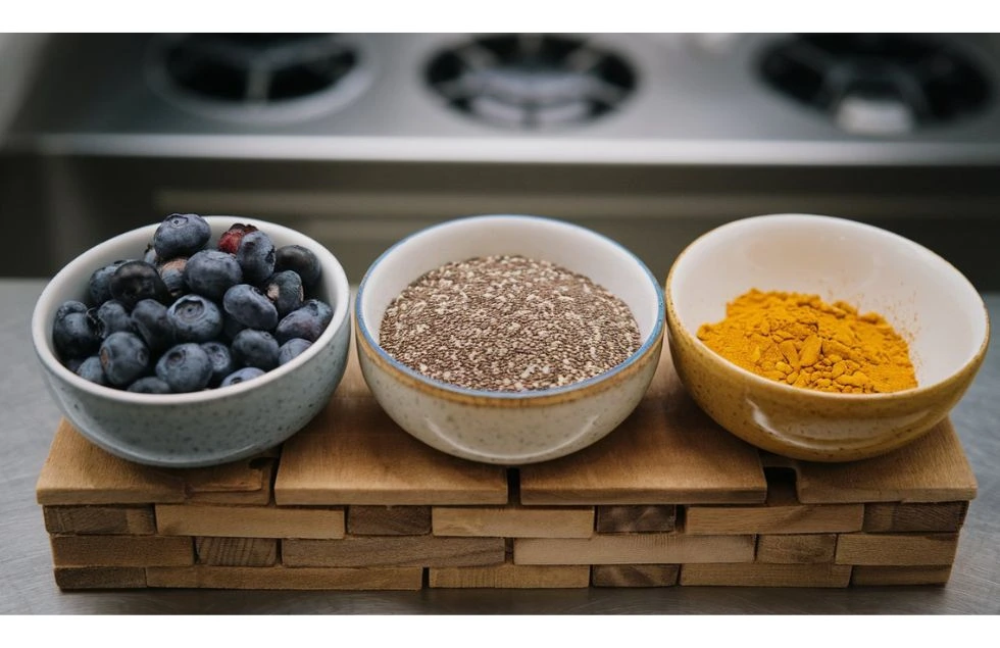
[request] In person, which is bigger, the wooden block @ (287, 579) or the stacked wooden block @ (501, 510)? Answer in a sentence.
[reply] Out of the wooden block @ (287, 579) and the stacked wooden block @ (501, 510), the one that is bigger in person is the stacked wooden block.
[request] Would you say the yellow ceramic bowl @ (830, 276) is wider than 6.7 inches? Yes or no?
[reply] No
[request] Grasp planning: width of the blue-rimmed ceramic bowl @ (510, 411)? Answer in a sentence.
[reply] The width across the blue-rimmed ceramic bowl @ (510, 411) works out to 3.6 inches.
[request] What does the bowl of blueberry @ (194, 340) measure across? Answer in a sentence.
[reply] The width across the bowl of blueberry @ (194, 340) works out to 3.6 inches.
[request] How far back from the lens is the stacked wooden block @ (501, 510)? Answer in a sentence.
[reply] The stacked wooden block @ (501, 510) has a depth from the camera of 21.1 inches.
